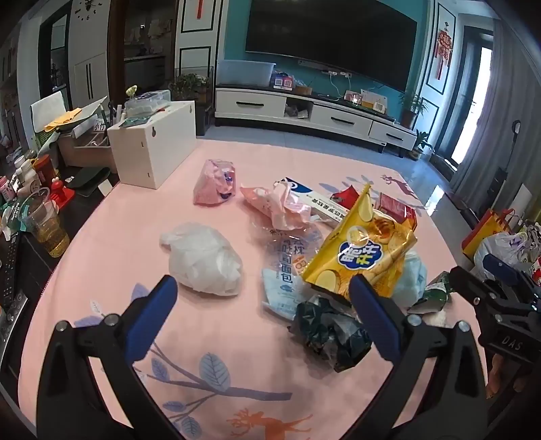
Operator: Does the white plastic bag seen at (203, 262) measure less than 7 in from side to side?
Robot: Yes
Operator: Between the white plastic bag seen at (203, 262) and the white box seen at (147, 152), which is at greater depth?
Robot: white box
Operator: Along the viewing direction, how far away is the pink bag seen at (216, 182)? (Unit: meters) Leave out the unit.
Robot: 0.307
